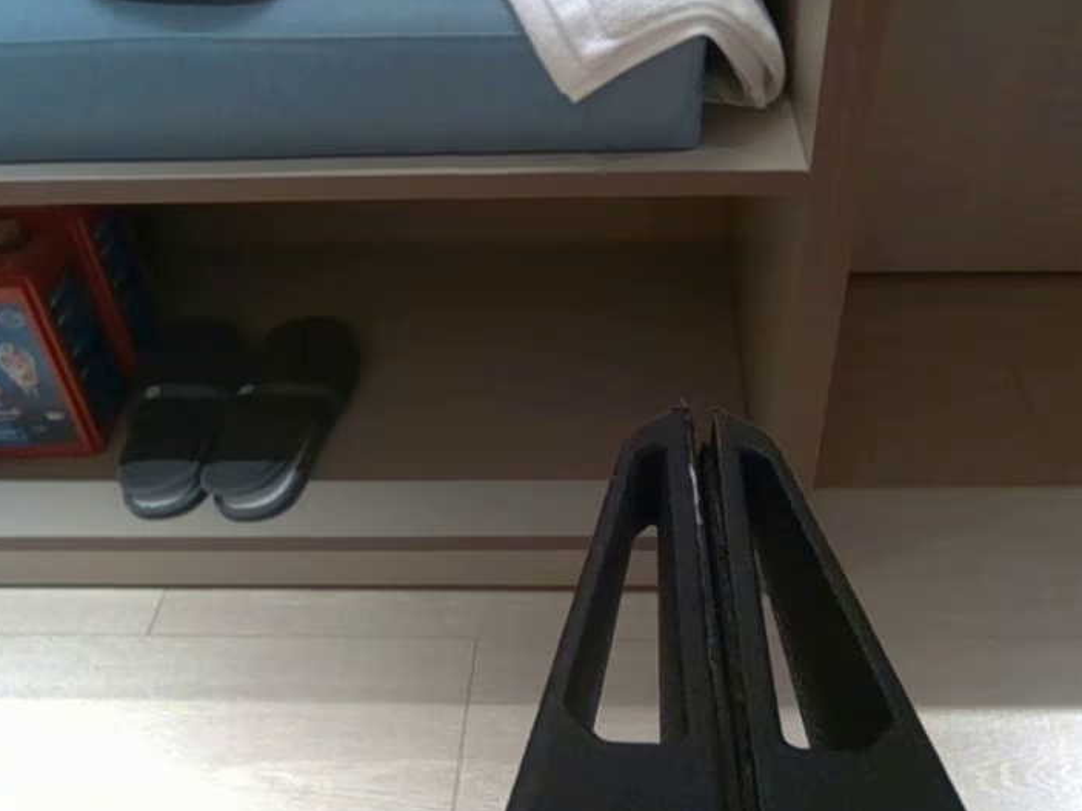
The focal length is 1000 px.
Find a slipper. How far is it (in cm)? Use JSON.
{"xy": [288, 403], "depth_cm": 99.2}
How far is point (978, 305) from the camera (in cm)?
125.8
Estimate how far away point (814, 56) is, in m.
0.64
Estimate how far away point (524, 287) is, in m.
1.18
